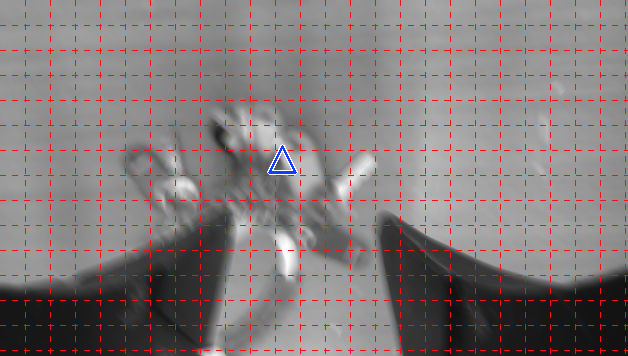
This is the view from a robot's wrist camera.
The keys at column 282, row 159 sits 20.0 cm from the camera.
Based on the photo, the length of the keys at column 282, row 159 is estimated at 4.2 cm.
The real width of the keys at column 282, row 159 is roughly 2.4 cm.
